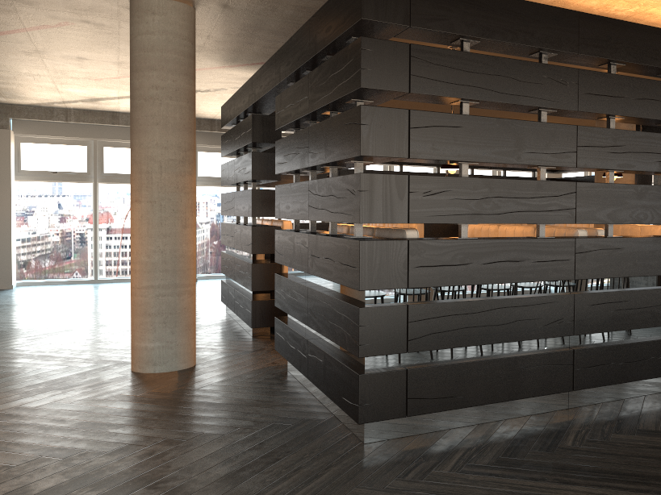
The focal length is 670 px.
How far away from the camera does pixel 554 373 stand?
4.34 m

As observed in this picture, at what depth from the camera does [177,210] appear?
6.24 meters

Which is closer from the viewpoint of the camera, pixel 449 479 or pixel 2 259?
pixel 449 479

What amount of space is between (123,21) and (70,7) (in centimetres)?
46

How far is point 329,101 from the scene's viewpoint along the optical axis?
4.53 m

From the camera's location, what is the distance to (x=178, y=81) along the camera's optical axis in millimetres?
6195

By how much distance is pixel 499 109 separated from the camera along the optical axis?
440cm

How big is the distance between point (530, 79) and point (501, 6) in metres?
0.49

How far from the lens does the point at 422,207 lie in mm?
4031

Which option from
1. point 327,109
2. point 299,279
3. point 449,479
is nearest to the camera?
point 449,479

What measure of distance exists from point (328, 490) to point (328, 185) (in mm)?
1950

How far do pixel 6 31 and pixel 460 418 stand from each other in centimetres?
615

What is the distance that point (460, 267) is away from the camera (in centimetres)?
411

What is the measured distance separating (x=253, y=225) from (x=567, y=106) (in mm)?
4467

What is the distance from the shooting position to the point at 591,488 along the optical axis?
3123 mm

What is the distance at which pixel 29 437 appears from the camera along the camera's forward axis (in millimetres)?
4691

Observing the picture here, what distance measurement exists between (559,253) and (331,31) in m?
2.08

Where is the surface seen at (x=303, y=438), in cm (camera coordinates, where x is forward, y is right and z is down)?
(425, -14, 114)

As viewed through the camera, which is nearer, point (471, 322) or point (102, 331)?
point (471, 322)

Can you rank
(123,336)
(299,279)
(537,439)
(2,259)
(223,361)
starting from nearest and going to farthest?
1. (537,439)
2. (299,279)
3. (223,361)
4. (123,336)
5. (2,259)

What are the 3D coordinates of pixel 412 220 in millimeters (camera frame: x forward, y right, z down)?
(4016, 476, -160)

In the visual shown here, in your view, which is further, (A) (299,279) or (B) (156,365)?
(B) (156,365)

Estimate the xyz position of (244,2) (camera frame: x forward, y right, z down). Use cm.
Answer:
(601, -69, -205)
